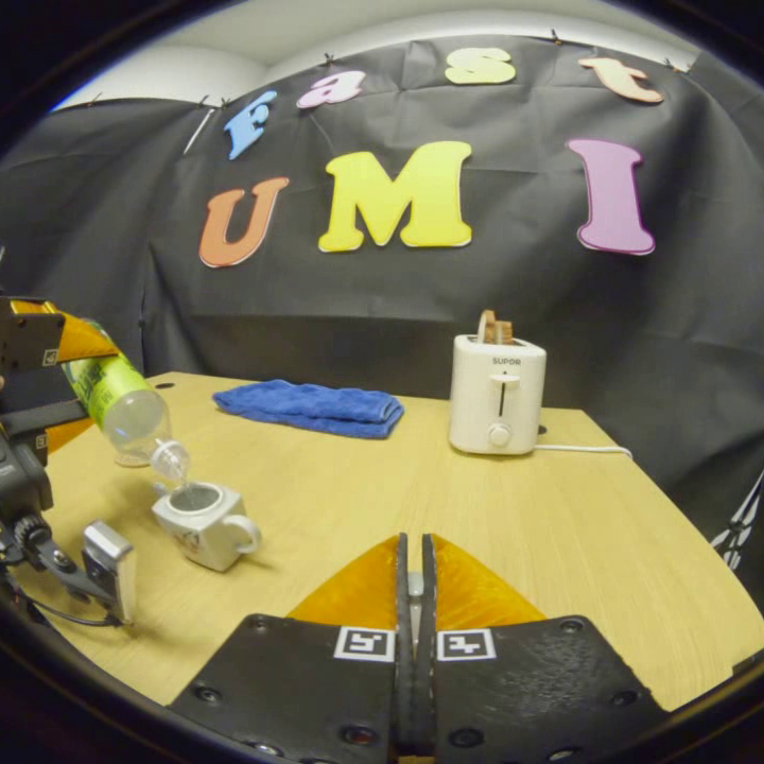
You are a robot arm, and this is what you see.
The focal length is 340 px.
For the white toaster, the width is 125 millimetres.
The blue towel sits 550 millimetres from the camera.
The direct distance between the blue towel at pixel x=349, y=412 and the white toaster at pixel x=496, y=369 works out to 259 millimetres.
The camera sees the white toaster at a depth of 424 millimetres.
